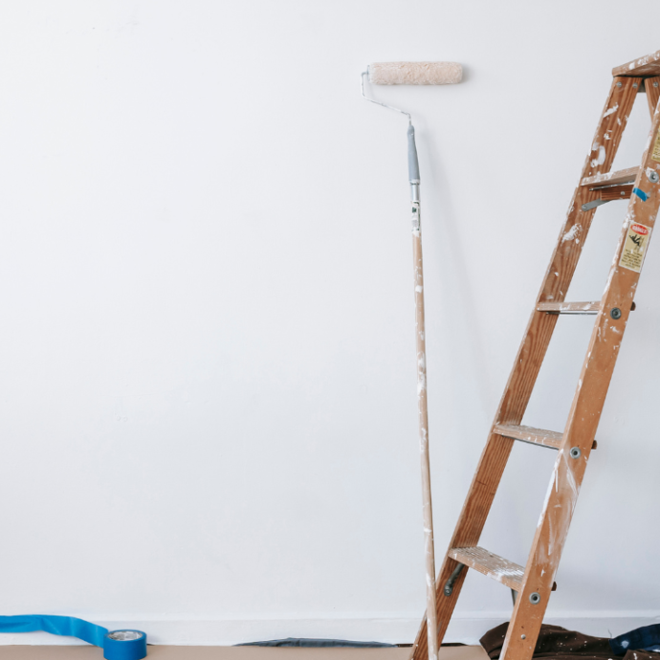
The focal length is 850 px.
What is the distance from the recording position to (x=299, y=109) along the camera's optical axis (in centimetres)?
231

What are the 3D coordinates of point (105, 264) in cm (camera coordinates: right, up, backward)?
(-61, 18, -232)

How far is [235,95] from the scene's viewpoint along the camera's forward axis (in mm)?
2316

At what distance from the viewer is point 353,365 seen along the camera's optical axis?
2317 millimetres

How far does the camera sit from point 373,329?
2316 millimetres

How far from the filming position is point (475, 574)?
2.31 meters

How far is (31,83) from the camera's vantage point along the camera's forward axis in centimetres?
232

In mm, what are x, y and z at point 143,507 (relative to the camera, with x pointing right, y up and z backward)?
(-511, -488, -2322)

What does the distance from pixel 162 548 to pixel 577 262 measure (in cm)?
135

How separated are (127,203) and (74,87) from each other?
34cm

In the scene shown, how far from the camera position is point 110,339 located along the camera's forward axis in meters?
2.32

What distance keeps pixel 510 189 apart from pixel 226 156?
78 cm

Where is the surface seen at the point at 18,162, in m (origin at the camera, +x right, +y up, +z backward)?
(-0.84, 0.45, -2.32)

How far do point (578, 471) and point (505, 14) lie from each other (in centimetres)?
130

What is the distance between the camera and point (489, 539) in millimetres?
2319

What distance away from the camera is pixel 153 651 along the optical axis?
224cm

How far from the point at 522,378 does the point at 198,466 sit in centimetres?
91

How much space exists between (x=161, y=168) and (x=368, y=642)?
1.41m
